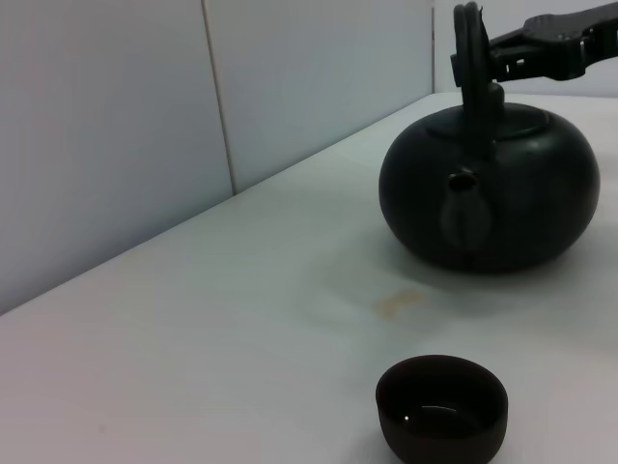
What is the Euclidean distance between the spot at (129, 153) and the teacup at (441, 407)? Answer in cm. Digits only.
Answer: 30.6
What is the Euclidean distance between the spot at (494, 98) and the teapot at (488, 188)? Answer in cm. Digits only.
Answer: 5.2
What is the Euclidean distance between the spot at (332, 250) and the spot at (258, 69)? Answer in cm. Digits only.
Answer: 21.0
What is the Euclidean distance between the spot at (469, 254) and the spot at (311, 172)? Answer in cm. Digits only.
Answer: 25.9
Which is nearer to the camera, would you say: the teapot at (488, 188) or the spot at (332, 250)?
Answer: teapot at (488, 188)
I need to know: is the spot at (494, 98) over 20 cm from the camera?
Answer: Yep
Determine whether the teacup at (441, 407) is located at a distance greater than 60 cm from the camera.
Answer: Nope
